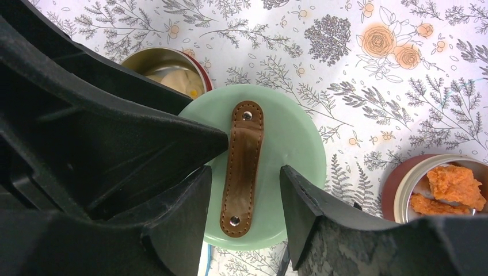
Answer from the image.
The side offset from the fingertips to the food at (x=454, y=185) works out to 219 millimeters to the right.
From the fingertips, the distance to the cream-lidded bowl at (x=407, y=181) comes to 201 millimeters.
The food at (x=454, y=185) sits 257 millimeters from the camera.
